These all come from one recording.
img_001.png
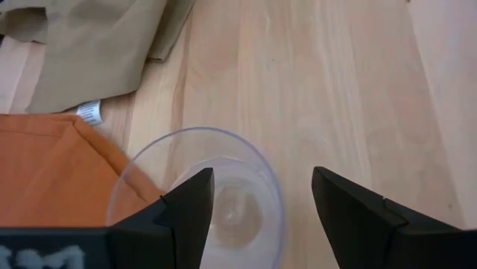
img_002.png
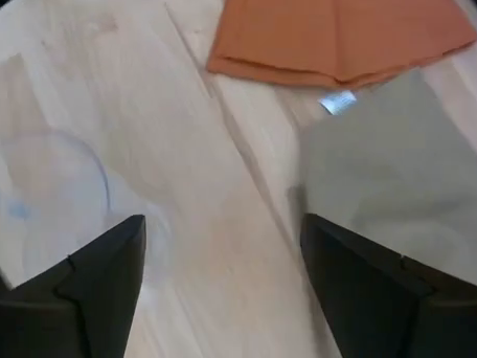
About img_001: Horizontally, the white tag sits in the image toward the left.
